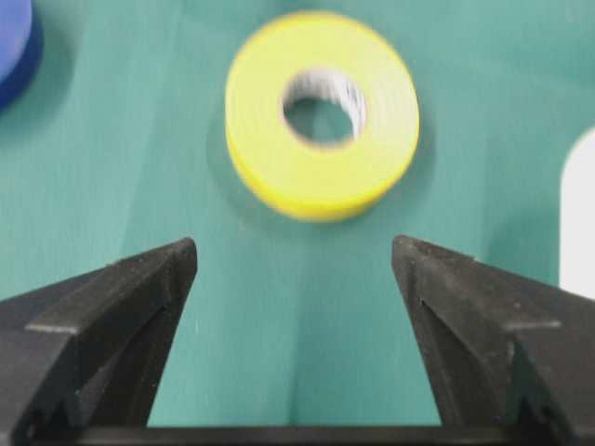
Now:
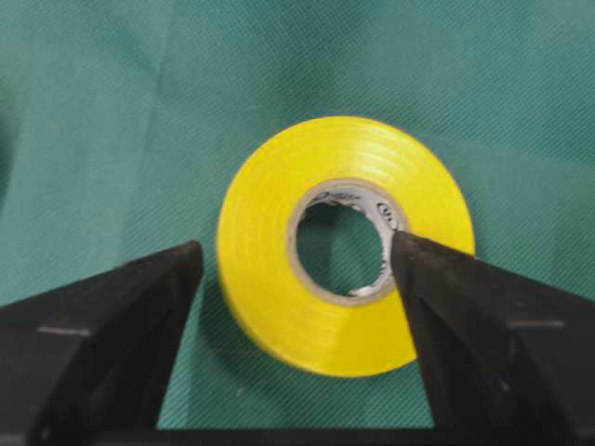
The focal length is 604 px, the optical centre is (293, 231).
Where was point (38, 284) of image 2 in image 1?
[94, 151]
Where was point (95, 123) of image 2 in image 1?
[138, 41]
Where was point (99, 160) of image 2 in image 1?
[141, 67]
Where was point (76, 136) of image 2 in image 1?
[124, 50]
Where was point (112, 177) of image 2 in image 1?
[150, 79]
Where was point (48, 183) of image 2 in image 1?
[103, 82]
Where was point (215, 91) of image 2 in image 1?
[227, 21]
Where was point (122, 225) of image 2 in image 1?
[156, 112]
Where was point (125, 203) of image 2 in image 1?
[159, 98]
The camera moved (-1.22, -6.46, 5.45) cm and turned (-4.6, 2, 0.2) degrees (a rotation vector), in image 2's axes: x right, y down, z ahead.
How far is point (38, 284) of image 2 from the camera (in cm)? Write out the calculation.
Same point in image 1: (94, 151)
Lens distortion: small
Corrected for the turn = (94, 151) rotated by (4.6, -2, -0.2) degrees = (67, 100)
Shift in y = 100 - 284 = -184 px
Pixels from centre = 100 - 231 = -131 px
Depth = (focal length * move down - pixels from centre * move ahead) / shift = (604 * (-6.46) - (-131) * 5.45) / (-184) = (-3901.84 - (-713.95)) / (-184) = -3187.89 / (-184) = 17.3 cm
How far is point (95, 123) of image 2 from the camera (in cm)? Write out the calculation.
Same point in image 1: (138, 41)
Lens distortion: small
Corrected for the turn = (138, 41) rotated by (4.6, -2, -0.2) degrees = (110, -15)
Shift in y = -15 - 123 = -138 px
Pixels from centre = -15 - 231 = -246 px
Depth = (focal length * move down - pixels from centre * move ahead) / shift = (604 * (-6.46) - (-246) * 5.45) / (-138) = (-3901.84 - (-1340.7)) / (-138) = -2561.14 / (-138) = 18.6 cm
